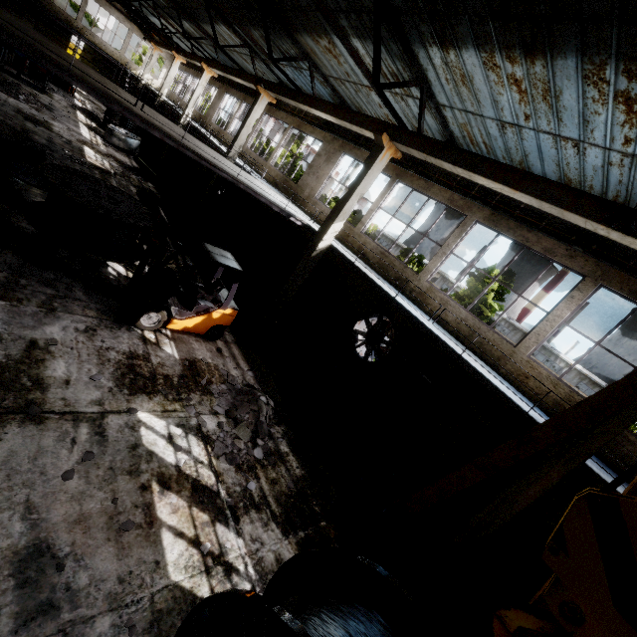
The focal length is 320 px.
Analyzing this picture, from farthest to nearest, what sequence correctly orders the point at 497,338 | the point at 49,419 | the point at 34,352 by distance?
1. the point at 497,338
2. the point at 34,352
3. the point at 49,419

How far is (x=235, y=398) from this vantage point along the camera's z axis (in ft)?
25.9

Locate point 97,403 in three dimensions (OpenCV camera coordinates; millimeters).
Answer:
(-3900, 1499, 5609)

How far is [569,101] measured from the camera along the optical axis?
6.64m

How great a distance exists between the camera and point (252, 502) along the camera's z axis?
5887mm

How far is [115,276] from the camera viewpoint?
9.12m

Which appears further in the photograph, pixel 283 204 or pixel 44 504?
pixel 283 204

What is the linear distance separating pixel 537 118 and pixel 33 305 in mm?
12124

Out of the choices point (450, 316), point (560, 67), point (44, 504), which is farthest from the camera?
point (450, 316)

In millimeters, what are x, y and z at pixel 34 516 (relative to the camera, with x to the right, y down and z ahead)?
(-3492, 2428, 3914)

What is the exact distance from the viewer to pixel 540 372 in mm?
8891

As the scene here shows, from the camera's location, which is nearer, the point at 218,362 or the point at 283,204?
the point at 218,362

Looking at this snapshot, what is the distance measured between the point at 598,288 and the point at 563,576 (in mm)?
9875

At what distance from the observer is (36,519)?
390 centimetres

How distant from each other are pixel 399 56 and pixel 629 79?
6062 mm

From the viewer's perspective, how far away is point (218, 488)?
5.70 metres

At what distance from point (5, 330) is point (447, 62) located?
11.4 meters

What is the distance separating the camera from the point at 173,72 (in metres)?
28.6

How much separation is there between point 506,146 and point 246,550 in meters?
12.2

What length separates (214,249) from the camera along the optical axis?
28.3 feet

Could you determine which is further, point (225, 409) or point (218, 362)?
point (218, 362)

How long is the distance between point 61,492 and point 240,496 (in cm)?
272

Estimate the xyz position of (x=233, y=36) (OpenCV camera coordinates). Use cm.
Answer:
(-503, -1669, 1884)
